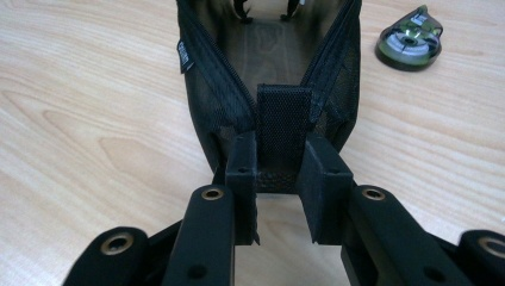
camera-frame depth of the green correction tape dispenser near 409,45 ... 21.4 centimetres.
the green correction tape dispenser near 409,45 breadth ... 6.2 centimetres.
